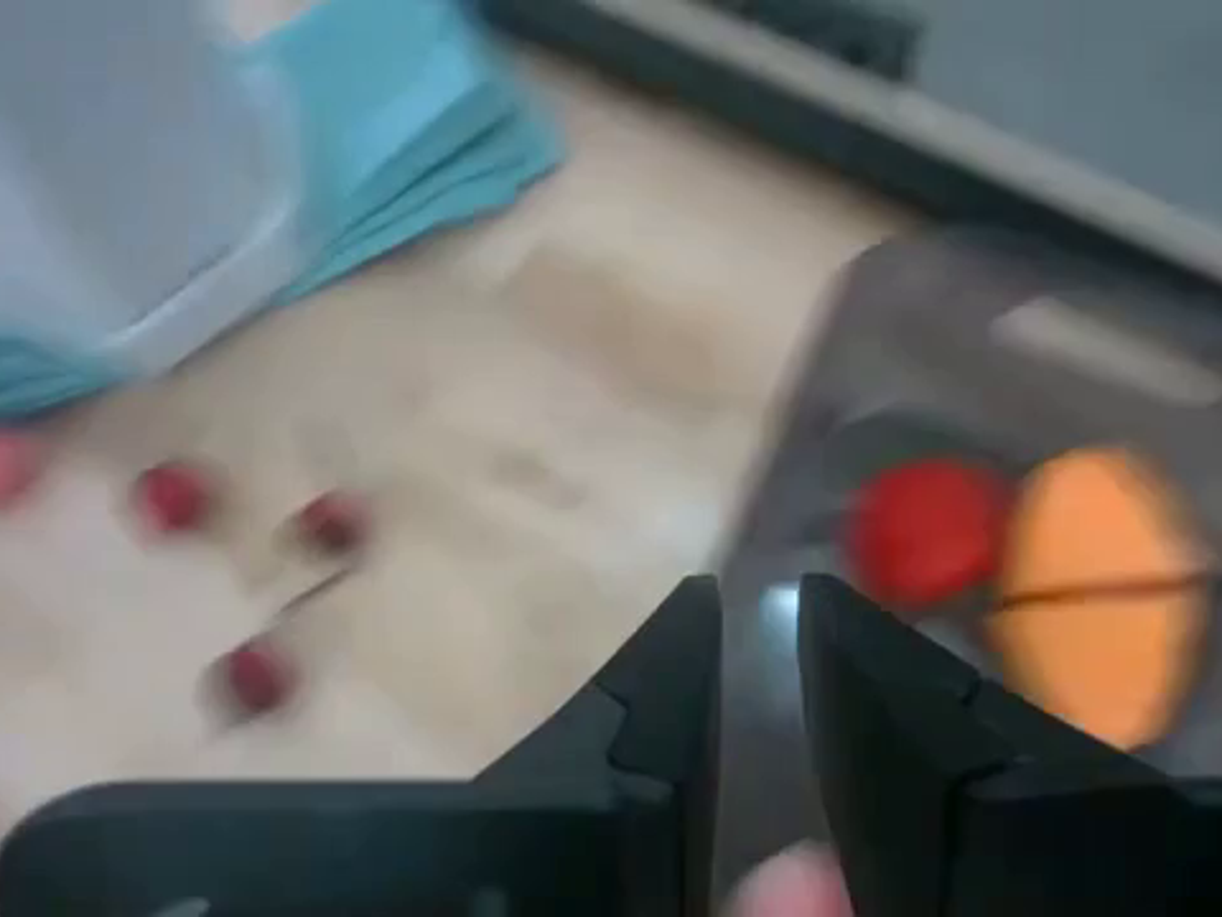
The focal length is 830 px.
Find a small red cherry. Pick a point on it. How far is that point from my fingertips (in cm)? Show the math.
Where the fingertips would meet: at (761, 605), depth ≈ 10.9 cm
Small red cherry: at (171, 485), depth ≈ 26.1 cm
Forward = object depth − fingertip depth = 26.1 − 10.9 = 15.2 cm
Right of the fingertips ≈ -17.3 cm
Down from the fingertips ≈ -1.2 cm
Straight-line distance = √(forward² + right² + down²) = √(15.2² + (-17.3)² + (-1.2)²) = 23.1 cm
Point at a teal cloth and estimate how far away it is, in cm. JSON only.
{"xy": [426, 131], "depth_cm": 28.9}
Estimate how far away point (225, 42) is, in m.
0.239
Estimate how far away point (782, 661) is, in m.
0.246
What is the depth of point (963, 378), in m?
0.272
